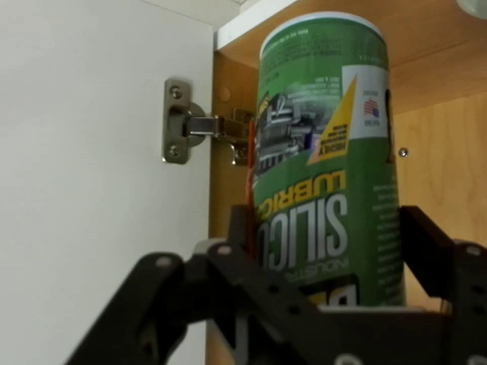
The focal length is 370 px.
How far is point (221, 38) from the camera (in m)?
0.31
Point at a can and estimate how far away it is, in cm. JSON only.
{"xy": [324, 170], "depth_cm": 14.2}
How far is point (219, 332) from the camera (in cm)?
11.9
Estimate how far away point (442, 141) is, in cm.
44.2
